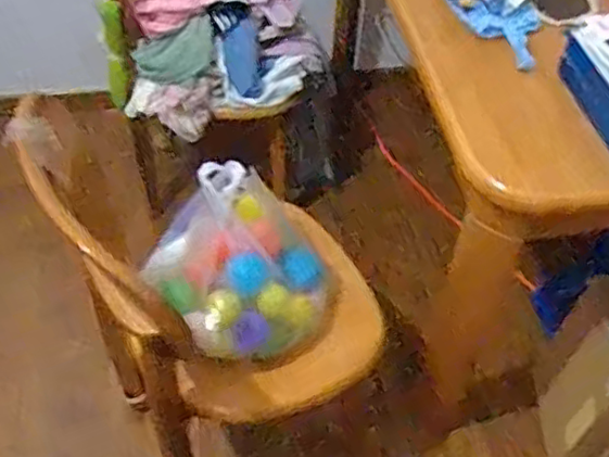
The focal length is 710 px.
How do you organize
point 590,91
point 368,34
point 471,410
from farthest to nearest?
1. point 368,34
2. point 471,410
3. point 590,91

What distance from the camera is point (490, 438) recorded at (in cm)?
152.5

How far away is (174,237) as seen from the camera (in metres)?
1.19

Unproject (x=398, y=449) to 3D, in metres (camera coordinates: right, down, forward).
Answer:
(0.202, 0.474, 1.532)

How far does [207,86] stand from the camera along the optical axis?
5.063 ft

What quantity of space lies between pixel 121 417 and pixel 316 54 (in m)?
0.93

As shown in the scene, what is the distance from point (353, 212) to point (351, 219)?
22mm

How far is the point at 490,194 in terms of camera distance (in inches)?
40.87

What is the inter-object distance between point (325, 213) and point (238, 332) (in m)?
0.77

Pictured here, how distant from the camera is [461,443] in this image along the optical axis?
1528 mm

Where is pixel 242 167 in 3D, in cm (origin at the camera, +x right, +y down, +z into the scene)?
(-9.3, -9.2, 107.4)

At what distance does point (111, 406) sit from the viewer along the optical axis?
1.61 m

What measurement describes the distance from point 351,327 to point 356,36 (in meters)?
1.01

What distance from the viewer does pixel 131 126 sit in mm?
1688

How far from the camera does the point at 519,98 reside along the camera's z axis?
115.8cm

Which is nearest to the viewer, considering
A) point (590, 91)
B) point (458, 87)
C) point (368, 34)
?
point (590, 91)

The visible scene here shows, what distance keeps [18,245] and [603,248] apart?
4.608 feet

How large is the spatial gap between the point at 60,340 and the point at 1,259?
0.918ft

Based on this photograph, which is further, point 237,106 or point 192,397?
point 237,106

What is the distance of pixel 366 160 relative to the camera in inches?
75.96

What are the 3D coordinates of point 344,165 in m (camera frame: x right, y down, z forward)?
(0.114, -0.178, 2.011)

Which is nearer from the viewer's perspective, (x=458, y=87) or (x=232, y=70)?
(x=458, y=87)

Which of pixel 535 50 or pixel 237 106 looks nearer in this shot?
pixel 535 50
